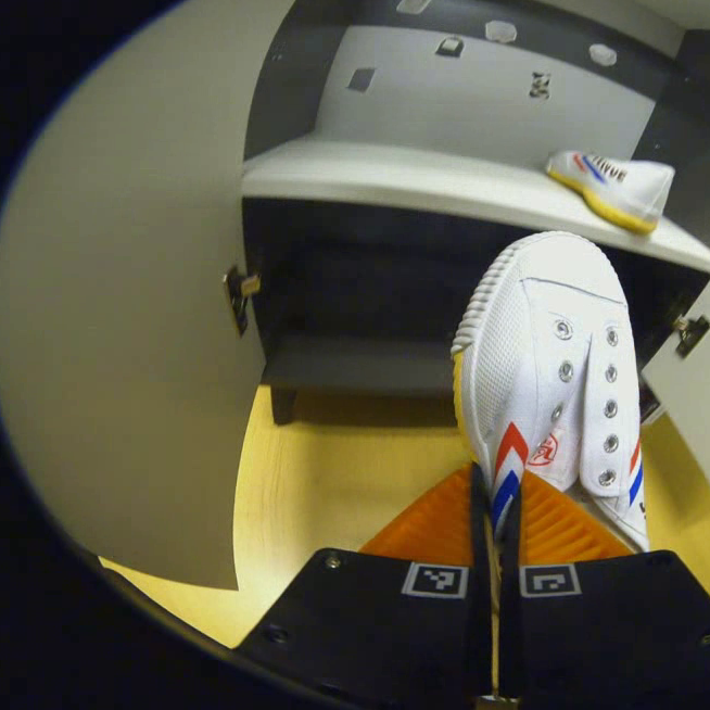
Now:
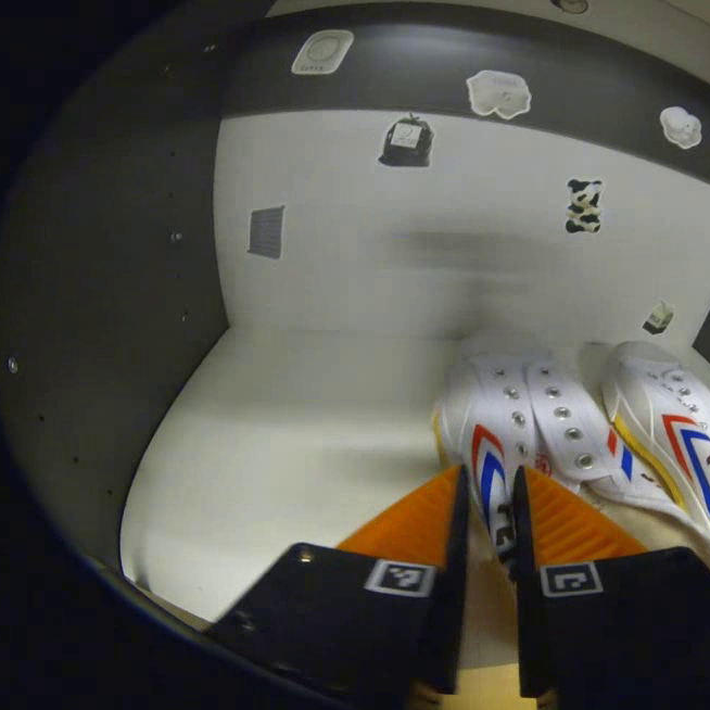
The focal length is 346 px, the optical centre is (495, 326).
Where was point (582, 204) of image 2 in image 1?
[539, 84]
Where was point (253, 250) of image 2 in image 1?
[350, 87]
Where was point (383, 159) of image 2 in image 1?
[436, 53]
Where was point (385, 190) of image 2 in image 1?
[433, 67]
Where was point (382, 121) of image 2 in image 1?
[439, 36]
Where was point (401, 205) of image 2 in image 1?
[441, 75]
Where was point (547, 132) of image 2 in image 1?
[524, 50]
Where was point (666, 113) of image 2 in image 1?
[593, 47]
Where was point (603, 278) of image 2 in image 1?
[549, 127]
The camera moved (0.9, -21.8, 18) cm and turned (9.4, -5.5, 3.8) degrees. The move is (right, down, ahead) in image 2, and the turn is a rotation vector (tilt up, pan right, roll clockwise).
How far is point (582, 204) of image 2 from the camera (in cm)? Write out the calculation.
Same point in image 1: (539, 84)
Lens distortion: too large to triangulate
Depth ≈ 25.0 cm
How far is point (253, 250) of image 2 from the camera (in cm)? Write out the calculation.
Same point in image 1: (350, 87)
Lens distortion: too large to triangulate
Depth ≈ 22.1 cm
